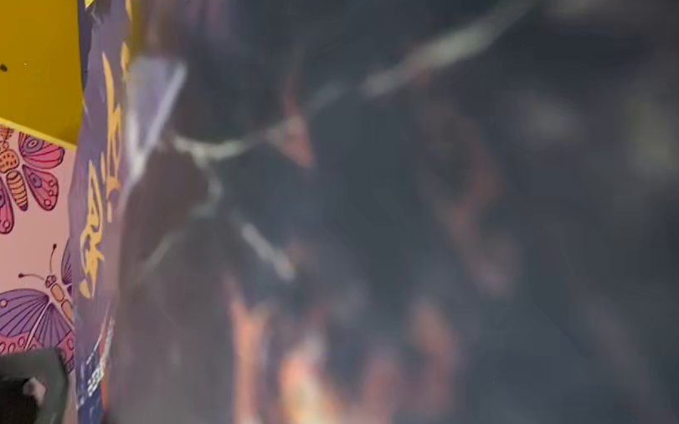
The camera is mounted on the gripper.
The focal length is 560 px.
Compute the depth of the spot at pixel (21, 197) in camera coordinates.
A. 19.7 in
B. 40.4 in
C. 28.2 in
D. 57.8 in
C.
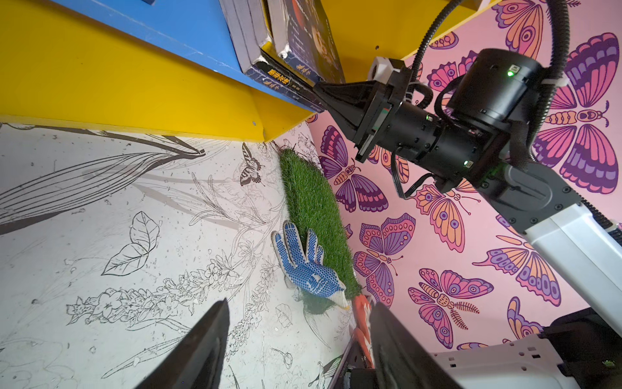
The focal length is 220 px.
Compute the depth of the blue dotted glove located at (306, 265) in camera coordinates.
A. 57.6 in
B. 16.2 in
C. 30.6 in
B.
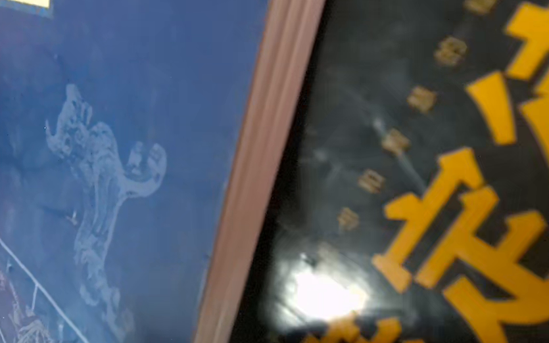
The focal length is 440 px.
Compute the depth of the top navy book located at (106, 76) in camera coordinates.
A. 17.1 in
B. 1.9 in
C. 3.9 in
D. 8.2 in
C.
